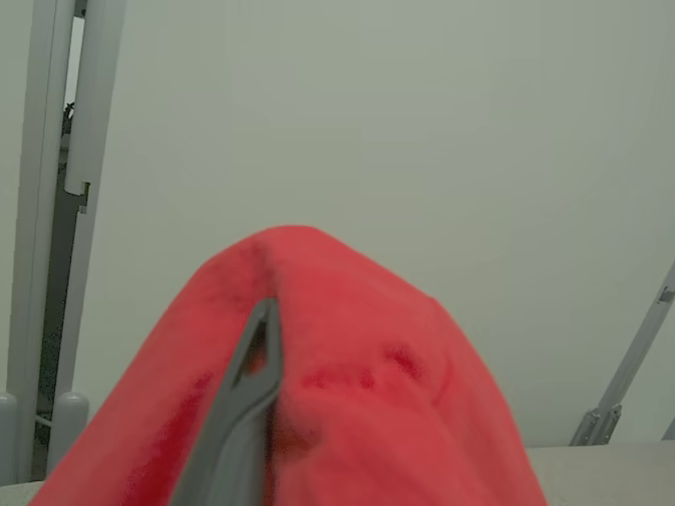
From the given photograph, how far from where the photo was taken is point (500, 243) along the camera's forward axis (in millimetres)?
794

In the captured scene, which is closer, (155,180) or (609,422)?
(155,180)

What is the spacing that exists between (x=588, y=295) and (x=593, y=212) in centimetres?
17.7

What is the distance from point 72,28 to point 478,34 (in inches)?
18.22

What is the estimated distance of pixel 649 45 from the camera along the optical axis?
77.7 centimetres

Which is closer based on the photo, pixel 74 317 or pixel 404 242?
pixel 74 317

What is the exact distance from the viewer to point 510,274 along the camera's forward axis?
831 mm

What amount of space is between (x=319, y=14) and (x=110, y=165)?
0.27 m

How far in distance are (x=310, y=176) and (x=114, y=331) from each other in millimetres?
301

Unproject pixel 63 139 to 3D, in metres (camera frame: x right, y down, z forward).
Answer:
(-0.272, -0.113, 0.469)

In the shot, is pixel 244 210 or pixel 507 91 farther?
pixel 507 91

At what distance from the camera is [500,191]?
753 mm

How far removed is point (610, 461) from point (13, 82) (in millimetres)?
688

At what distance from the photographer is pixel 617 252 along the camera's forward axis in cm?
94.1

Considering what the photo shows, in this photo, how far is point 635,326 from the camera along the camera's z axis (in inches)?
41.41

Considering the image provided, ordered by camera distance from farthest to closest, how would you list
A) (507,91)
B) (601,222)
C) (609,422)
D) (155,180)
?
1. (609,422)
2. (601,222)
3. (507,91)
4. (155,180)

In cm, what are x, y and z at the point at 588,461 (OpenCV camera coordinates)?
(24.9, 20.9, 49.5)

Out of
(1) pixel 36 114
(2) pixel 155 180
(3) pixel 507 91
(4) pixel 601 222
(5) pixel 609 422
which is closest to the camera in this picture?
(1) pixel 36 114

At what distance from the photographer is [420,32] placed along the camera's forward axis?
60.1 centimetres

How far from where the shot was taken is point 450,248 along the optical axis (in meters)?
0.75

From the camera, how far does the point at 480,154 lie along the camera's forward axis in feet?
2.33

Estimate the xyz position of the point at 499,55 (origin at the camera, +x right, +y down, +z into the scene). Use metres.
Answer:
(0.204, -0.251, 0.664)

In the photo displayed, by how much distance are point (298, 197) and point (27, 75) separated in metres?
0.31
